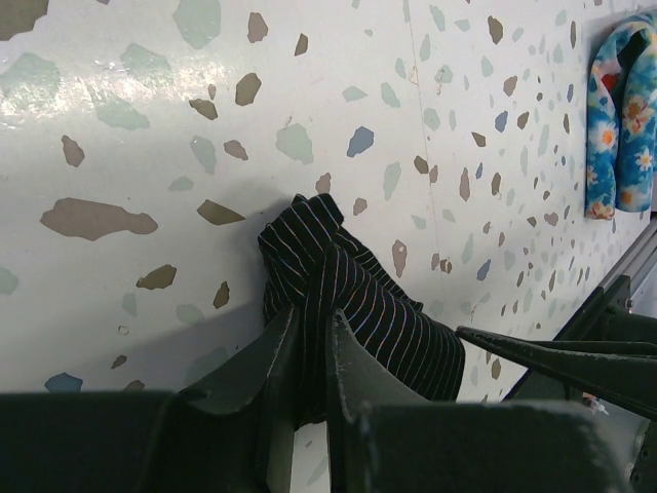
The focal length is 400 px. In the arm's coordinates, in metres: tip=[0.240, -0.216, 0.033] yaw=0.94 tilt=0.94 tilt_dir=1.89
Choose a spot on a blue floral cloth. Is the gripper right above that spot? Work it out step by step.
Blue floral cloth: pixel (621, 105)
Going straight down, the gripper lands at: (275, 301)
Gap right in the picture ≈ 0.362 m
Gap up in the picture ≈ 0.130 m
Picture right, in the arm's axes = (cos(yaw), sin(yaw)) = (cos(0.94), sin(0.94)) = (0.590, 0.808)
Picture up, in the arm's axes = (-sin(yaw), cos(yaw)) = (-0.808, 0.590)
Move = gap right × picture right + gap up × picture up = 0.362 × (0.590, 0.808) + 0.130 × (-0.808, 0.590) = (0.109, 0.369) m
New position = tip + move = (0.240, -0.216) + (0.109, 0.369) = (0.349, 0.153) m
Length of the move = √(0.109² + 0.369²) = 0.385 m
Lined up (within 0.02 m)? 0.385 ≥ 0.02, so no
